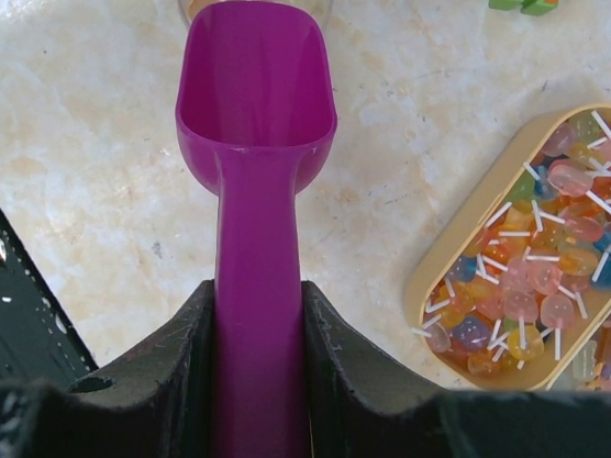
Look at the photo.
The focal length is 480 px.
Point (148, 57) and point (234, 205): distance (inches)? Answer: 8.2 inches
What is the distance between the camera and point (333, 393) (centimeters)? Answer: 7.4 centimeters
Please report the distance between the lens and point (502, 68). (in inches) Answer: 12.6 inches
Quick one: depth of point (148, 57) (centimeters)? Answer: 29.6 centimeters
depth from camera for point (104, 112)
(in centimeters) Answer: 29.9 centimeters
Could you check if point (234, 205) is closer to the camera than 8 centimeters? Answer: no
